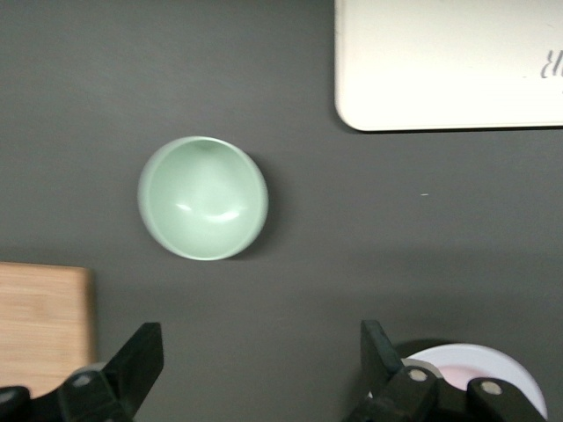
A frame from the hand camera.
I want to know how far the surface at column 316, row 230 is from the camera. (in centimeters) Roughly is fine. roughly 42 cm
What's the distance from my viewpoint to the bowl at column 203, row 199 in centimeters? Roughly is fine. roughly 42 cm
distance camera the surface at column 230, row 222
(in centimeters) Roughly is fine. roughly 41 cm
how far away is the bowl at column 203, row 199 from the surface at column 65, row 30
(in centimeters) Roughly is fine. roughly 26 cm
Guess how far the surface at column 442, row 385 is from the lens. (in centimeters) Roughly is fine. roughly 11 cm
What is the direct line distance between the surface at column 230, row 222 and the surface at column 63, row 210 in centimeters? Roughly is fine. roughly 22 cm
How far does the camera sit from the surface at column 87, row 187 in centimeters? Roughly is fine. roughly 43 cm
camera to the surface at column 65, row 30 distance pls
(in centimeters) Roughly is fine. roughly 40 cm
